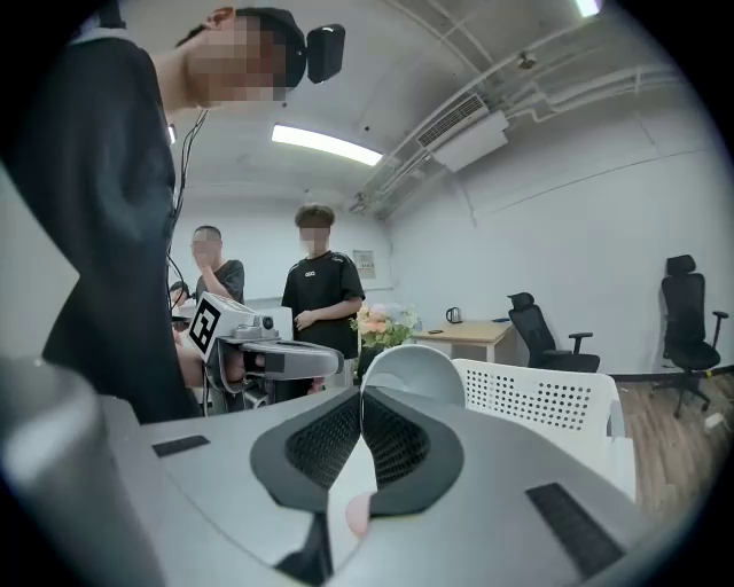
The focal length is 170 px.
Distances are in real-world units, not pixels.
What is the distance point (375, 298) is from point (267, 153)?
9.612 ft

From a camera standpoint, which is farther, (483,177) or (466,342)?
(483,177)

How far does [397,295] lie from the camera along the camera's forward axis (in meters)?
3.545

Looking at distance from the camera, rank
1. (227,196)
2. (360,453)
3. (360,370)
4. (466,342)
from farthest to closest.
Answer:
(227,196) → (360,370) → (466,342) → (360,453)

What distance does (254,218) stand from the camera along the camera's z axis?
7.267ft

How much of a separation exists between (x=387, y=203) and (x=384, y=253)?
1.053 m

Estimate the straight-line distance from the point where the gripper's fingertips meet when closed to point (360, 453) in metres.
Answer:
0.456

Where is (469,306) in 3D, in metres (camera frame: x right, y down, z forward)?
(1.551, 0.107, 2.311)

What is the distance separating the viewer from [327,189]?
251.9 centimetres

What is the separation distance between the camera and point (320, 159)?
209.9 centimetres

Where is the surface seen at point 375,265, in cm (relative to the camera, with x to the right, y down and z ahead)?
(23.4, -66.9, 336.5)

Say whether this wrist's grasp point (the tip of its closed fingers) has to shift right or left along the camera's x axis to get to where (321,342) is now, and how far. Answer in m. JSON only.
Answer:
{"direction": "left", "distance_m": 0.223}

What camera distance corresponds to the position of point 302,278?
101.1 cm

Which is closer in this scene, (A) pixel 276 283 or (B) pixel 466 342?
(B) pixel 466 342

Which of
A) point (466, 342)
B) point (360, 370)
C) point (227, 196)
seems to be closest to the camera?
point (466, 342)

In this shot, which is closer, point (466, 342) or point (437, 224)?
point (466, 342)

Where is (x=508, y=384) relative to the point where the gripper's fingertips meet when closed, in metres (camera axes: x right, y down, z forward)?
(0.311, 0.126, 0.173)

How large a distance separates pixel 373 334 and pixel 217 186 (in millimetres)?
2782

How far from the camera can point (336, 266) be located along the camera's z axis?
0.980 metres

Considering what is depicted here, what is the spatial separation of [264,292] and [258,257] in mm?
525

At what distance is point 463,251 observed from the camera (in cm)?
230.1

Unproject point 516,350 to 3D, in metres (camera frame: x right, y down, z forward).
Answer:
(1.958, 0.651, 1.752)

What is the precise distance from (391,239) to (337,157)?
1.888 meters

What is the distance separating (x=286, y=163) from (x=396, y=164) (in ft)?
5.314

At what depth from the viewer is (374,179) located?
2608 millimetres

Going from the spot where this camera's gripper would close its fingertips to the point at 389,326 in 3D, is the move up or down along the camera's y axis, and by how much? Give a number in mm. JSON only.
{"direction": "down", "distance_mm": 45}

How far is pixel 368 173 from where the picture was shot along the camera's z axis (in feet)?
8.270
